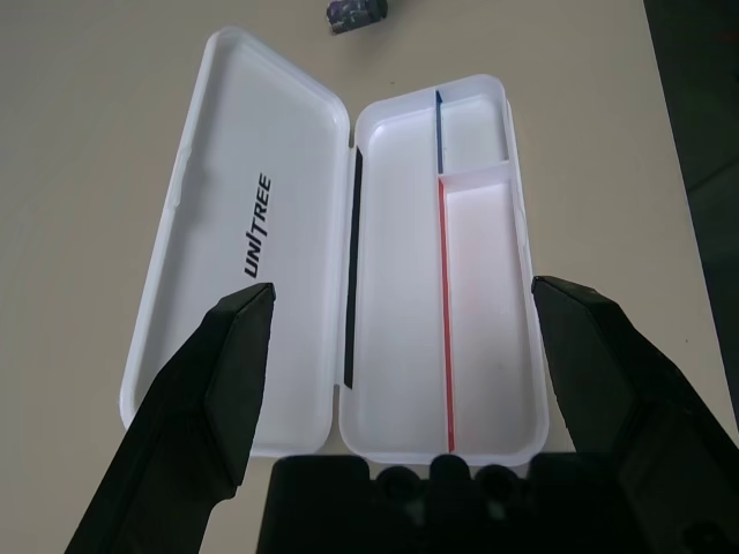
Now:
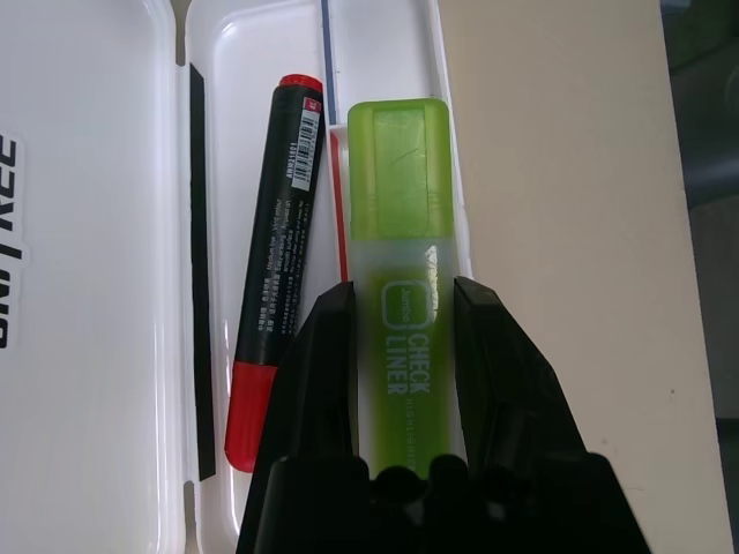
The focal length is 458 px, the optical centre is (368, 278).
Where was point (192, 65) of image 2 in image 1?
[357, 147]
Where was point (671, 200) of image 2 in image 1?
[678, 216]
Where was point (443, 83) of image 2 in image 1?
[514, 151]
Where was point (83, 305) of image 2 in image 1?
[291, 267]
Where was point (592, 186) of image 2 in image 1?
[619, 209]
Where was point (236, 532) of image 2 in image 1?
[362, 427]
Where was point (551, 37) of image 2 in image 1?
[588, 121]
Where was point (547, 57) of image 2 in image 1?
[586, 133]
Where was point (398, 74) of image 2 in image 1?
[485, 148]
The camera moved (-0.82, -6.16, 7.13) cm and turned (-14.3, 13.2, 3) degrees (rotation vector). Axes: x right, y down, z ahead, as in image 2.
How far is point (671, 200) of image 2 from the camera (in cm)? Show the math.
Same point in image 1: (678, 216)
Lens distortion: small
With the camera's turn undone = (678, 216) rotated by (14.3, -13.2, -3) degrees = (551, 94)
Shift in x = 551 - 671 = -120 px
Pixels from centre = 551 - 368 = 183 px
Depth = (focal length * move right - pixels from centre * move ahead) / shift = (458 * (-0.82) - 183 * 7.13) / (-120) = (-375.56 - 1304.79) / (-120) = -1680.35 / (-120) = 14.0 cm
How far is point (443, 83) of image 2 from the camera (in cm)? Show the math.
Same point in image 1: (514, 151)
Lens distortion: small
With the camera's turn undone = (514, 151) rotated by (14.3, -13.2, -3) degrees = (403, 19)
Shift in y = 19 - 83 = -64 px
Pixels from centre = 19 - 278 = -259 px
Depth = (focal length * move down - pixels from centre * move ahead) / shift = (458 * (-6.16) - (-259) * 7.13) / (-64) = (-2821.28 - (-1846.67)) / (-64) = -974.61 / (-64) = 15.2 cm
